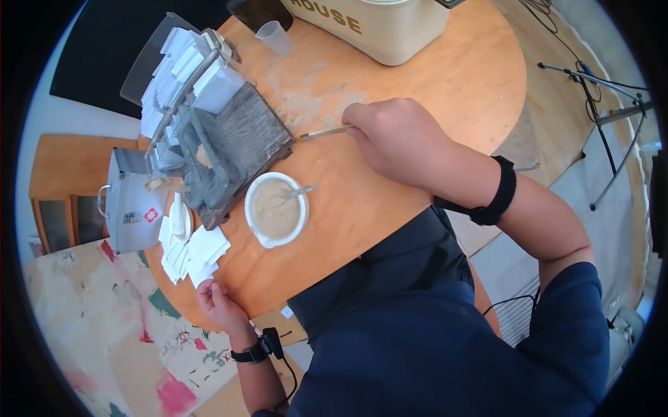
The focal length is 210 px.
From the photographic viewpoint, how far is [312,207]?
1.014ft

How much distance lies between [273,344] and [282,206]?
302mm

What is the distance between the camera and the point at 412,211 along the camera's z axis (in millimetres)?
276

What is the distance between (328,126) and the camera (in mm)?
297

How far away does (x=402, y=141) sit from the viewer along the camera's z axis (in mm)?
165

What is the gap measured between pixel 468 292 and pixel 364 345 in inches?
10.31

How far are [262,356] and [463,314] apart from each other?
372 millimetres

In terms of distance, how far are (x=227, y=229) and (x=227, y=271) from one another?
0.09 m

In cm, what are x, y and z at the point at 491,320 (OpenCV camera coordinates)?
(42.2, 32.6, 42.7)

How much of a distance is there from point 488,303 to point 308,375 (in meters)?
0.52

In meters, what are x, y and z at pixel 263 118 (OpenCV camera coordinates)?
(-0.115, -0.127, 0.281)

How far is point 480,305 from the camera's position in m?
0.46

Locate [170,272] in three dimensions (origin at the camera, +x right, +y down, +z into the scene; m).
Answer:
(-0.441, 0.173, 0.396)

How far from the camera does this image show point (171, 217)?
0.38 meters

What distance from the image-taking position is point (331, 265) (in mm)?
308

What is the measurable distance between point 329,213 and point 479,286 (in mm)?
466

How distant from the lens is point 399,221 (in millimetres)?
281

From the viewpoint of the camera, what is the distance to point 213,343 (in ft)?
2.90
